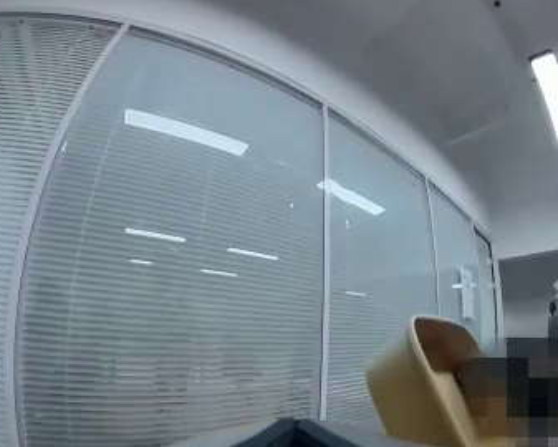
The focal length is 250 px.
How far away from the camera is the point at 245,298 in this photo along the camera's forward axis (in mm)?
879

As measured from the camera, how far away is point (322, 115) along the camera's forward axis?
148.8cm

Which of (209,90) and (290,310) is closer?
(290,310)

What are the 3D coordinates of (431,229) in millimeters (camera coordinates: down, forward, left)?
(-8, 1832, -1208)

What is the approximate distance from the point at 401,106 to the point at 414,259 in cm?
155.6

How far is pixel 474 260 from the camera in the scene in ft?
7.53

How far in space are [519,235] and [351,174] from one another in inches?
129.53

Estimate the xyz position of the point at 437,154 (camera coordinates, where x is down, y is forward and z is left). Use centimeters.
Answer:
(-81.4, 245.7, -165.1)

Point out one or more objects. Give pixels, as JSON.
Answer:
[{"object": "container", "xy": [432, 384]}]

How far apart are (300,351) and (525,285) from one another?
4.01m

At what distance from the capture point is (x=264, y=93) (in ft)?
4.29

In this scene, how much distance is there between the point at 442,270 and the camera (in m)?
1.76

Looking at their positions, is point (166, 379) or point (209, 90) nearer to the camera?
point (166, 379)

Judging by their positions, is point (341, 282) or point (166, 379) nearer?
point (166, 379)

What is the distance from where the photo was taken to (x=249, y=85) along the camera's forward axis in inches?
50.22

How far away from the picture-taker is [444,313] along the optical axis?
5.297ft

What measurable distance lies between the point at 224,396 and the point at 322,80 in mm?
1875

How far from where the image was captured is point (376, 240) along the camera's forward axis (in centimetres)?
138.2
